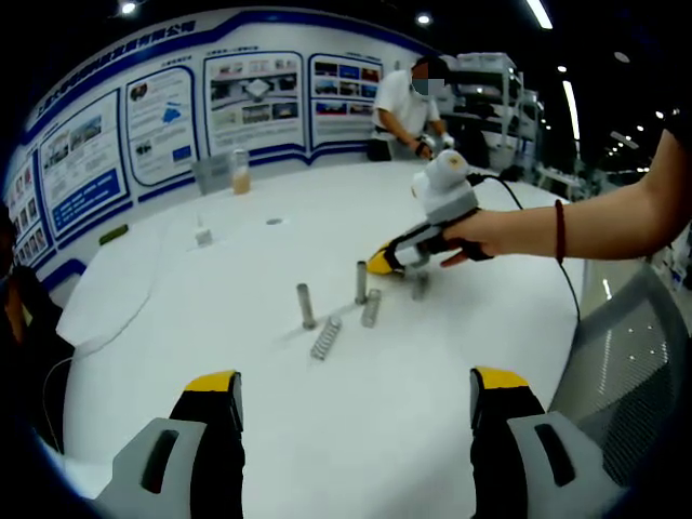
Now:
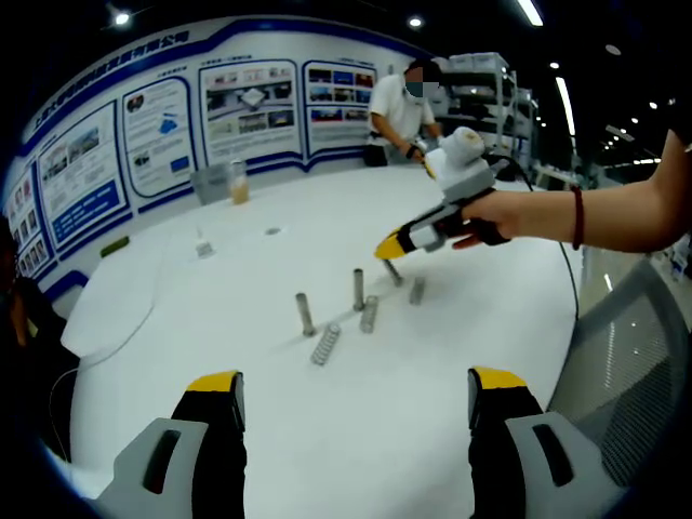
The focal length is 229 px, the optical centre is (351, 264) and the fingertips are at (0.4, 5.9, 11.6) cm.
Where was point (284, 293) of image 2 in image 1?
[284, 284]
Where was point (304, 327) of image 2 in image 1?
[304, 319]
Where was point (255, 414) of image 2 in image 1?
[253, 410]
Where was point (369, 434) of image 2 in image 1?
[369, 432]
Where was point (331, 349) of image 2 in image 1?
[332, 343]
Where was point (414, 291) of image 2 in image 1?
[417, 286]
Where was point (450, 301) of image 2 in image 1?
[452, 299]
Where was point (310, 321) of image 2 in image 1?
[311, 314]
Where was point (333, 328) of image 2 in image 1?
[334, 321]
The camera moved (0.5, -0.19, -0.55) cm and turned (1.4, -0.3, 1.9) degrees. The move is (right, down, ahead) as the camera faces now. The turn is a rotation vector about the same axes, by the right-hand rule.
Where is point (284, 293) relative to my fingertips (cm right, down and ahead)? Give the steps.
Same point in image 1: (284, 284)
Lens distortion: small
Without the rotation = (284, 284) rotated by (-1.4, 0.3, -1.9) degrees = (286, 292)
Parallax in x = 286 − 284 = 2 px, too small to triangulate
Estimated depth ≈ 32.9 cm
Right of the camera ≈ -9.9 cm
Down from the camera ≈ 4.3 cm
From the fingertips = (right, down, depth) − fingertips = (-9.9, 4.3, 32.9) − (0.4, 5.9, 11.6) = (-10.3, -1.6, 21.3) cm
Would closing now pinch that exact spot? no
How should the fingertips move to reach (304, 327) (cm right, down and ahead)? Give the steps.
Same point in image 1: (304, 319)
Lens distortion: small
Without the rotation = (304, 319) rotated by (-1.4, 0.3, -1.9) degrees = (307, 326)
Parallax in x = 307 − 304 = 3 px, too small to triangulate
Estimated depth ≈ 25.3 cm
Right of the camera ≈ -5.4 cm
Down from the camera ≈ 7.2 cm
From the fingertips = (right, down, depth) − fingertips = (-5.4, 7.2, 25.3) − (0.4, 5.9, 11.6) = (-5.8, 1.3, 13.7) cm
Would closing now pinch that exact spot? no
